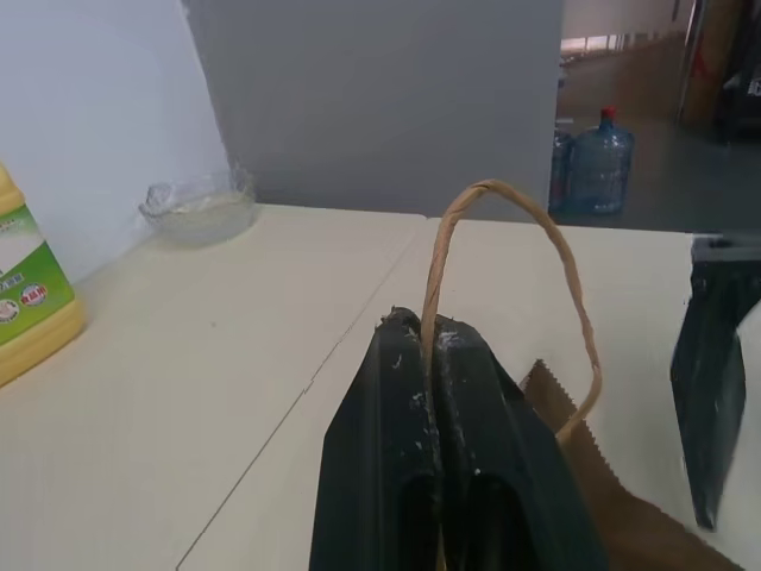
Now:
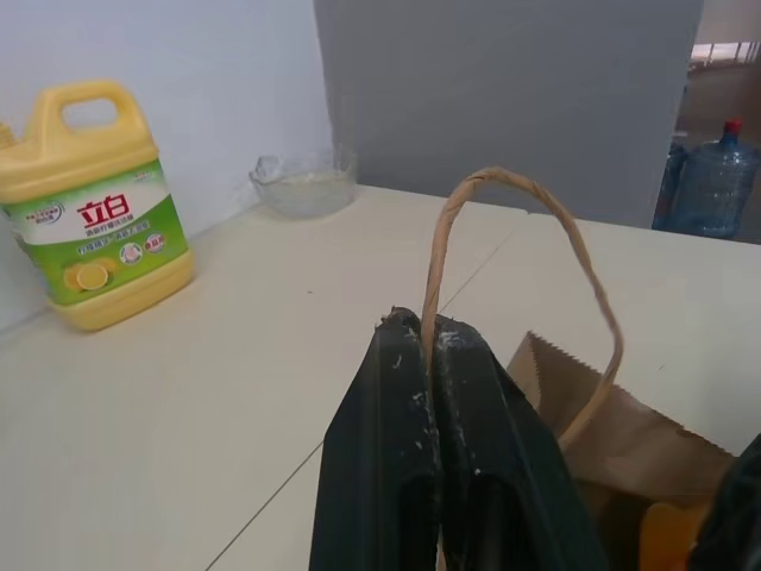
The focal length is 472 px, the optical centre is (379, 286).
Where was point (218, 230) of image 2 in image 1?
[111, 268]
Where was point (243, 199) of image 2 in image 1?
[136, 232]
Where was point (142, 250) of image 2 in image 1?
[18, 305]
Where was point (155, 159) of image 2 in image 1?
[22, 206]
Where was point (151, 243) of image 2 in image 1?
[29, 296]
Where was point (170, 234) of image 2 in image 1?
[51, 284]
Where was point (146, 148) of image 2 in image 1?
[9, 194]
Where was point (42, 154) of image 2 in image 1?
out of view
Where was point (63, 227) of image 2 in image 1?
out of view
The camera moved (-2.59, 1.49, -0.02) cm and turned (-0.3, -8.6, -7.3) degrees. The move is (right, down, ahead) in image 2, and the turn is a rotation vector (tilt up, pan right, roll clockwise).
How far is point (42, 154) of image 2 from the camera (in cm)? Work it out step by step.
In image 1: out of view, so can't triangulate
Depth by eye ≈ 42.1 cm
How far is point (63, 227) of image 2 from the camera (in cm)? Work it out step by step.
In image 1: out of view, so can't triangulate
Depth by eye ≈ 44.4 cm
